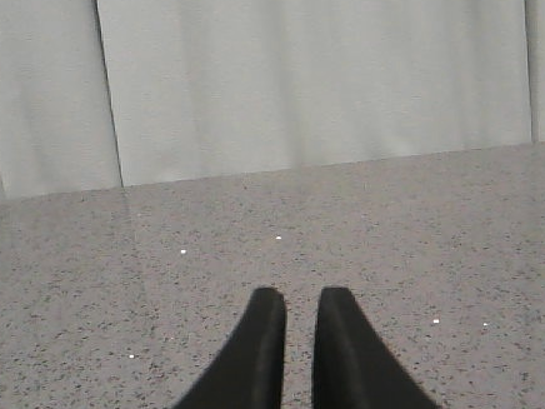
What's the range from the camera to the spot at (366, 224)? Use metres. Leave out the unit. 0.477
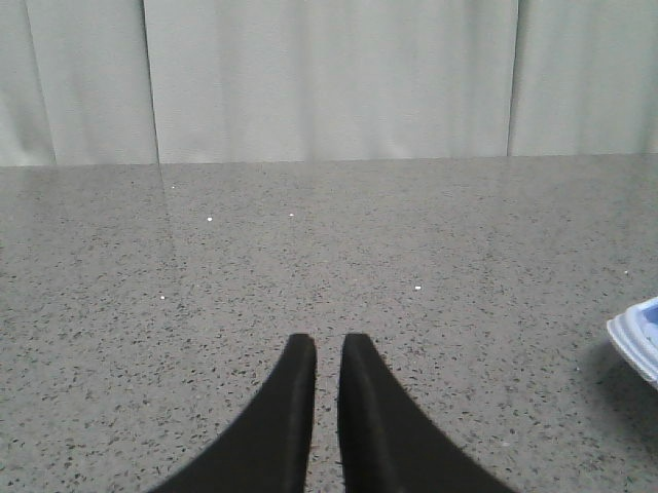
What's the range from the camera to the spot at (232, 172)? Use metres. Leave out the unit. 0.583
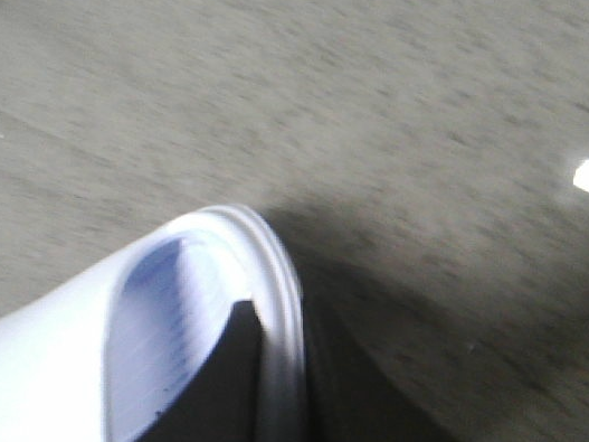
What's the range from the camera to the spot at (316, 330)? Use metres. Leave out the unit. 0.098
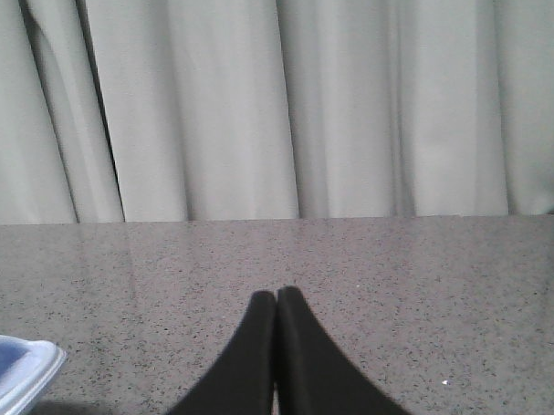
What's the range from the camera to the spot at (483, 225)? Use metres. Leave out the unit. 0.583
